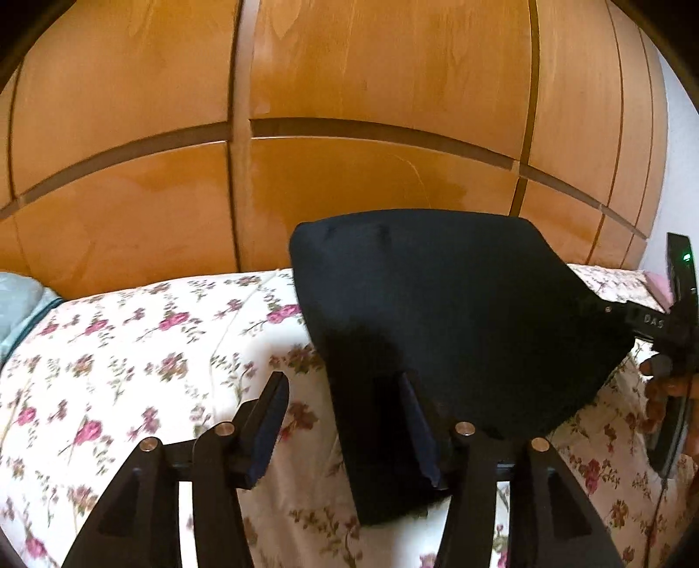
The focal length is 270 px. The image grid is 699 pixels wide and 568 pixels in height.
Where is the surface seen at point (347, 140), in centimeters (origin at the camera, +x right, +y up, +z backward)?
(0.1, 17.0, -24.6)

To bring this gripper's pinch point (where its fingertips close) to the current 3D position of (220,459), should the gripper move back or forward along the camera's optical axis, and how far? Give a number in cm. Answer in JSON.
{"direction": "back", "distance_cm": 7.1}

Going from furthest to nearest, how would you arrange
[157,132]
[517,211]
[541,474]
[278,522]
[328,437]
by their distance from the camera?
[517,211]
[157,132]
[328,437]
[278,522]
[541,474]

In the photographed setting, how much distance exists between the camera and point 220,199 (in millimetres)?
249

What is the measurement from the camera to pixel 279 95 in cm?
20.2

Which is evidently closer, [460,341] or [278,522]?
[278,522]

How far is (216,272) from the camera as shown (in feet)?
0.961

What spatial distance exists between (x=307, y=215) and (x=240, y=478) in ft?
0.880

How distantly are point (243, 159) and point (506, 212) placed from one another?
1.208ft

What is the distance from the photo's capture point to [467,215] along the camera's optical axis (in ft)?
0.769

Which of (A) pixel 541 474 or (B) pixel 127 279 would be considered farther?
(B) pixel 127 279

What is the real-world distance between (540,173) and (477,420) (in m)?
0.421

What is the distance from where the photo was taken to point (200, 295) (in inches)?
9.10

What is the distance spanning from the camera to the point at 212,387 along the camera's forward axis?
0.154 meters

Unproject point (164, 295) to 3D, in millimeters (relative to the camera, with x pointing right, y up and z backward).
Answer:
(-186, 7, -227)

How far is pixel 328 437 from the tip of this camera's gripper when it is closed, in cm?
4.5

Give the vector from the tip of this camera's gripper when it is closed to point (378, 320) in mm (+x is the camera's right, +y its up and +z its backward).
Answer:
(17, 25, -15)

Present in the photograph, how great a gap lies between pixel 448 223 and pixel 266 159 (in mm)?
191

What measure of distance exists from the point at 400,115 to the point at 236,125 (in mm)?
176

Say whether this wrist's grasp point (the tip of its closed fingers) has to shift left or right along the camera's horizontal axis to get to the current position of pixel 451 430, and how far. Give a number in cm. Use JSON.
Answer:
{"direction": "right", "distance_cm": 3.4}

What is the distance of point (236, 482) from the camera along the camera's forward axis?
60 mm

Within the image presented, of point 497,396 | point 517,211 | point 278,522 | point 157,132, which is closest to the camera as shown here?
point 278,522

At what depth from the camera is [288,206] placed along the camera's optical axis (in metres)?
0.274

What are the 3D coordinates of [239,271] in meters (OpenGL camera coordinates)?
(-0.130, 0.037, -0.304)

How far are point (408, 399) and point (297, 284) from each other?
4.61 inches

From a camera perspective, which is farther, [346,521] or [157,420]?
[157,420]

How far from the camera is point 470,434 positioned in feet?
0.235
